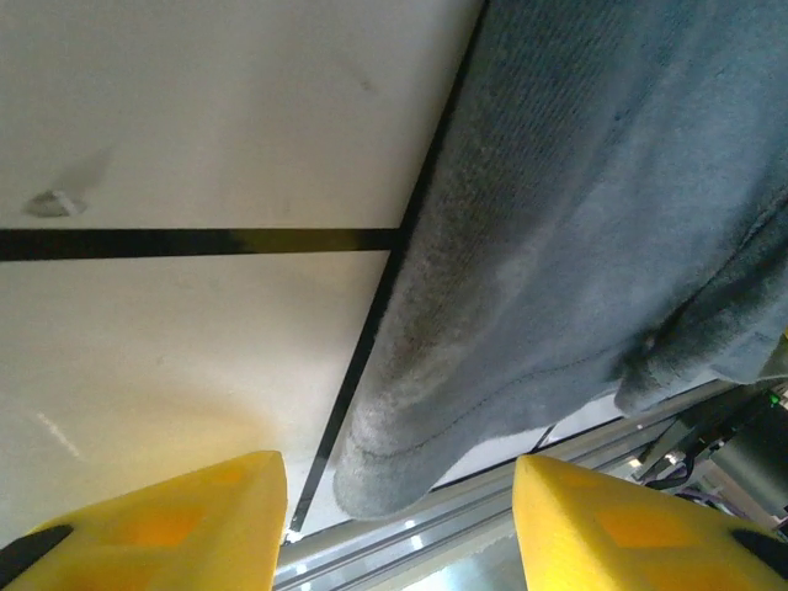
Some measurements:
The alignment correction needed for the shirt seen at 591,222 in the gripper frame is 3.5cm to the right and 4.6cm up.
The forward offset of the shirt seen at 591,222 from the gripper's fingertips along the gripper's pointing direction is 1.6cm.
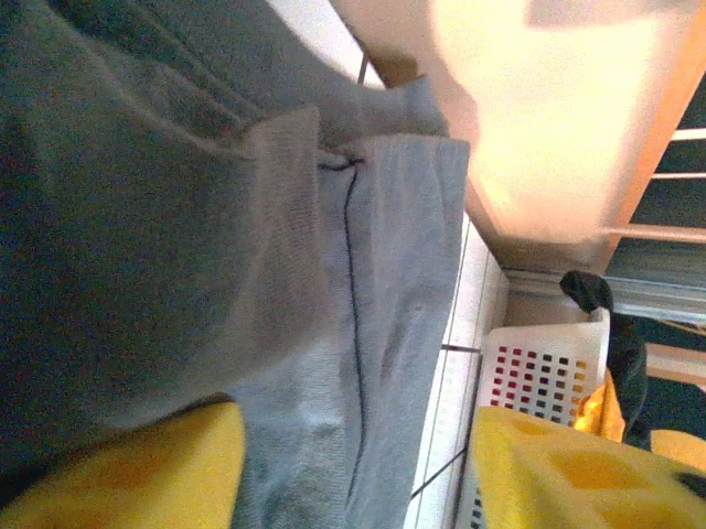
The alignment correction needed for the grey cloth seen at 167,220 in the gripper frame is 3.4cm to the left and 4.5cm up.
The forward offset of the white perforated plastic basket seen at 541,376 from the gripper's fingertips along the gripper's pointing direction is 24.0cm.
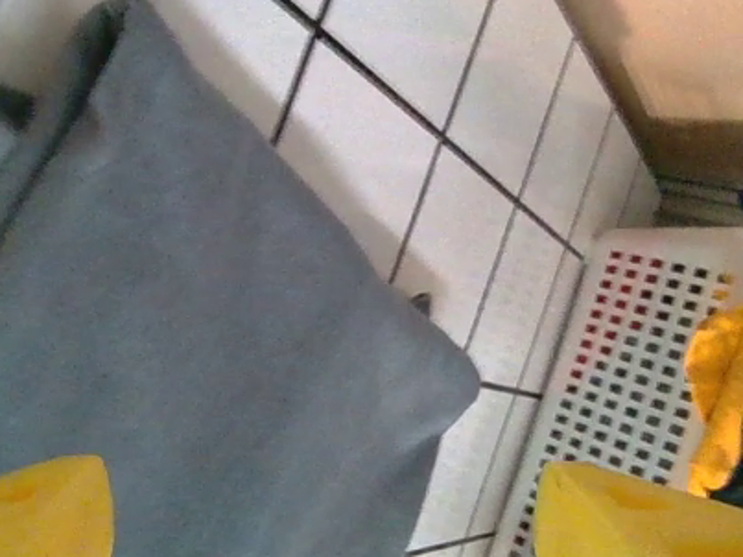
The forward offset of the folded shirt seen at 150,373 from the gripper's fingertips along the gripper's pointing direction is 8.2cm.
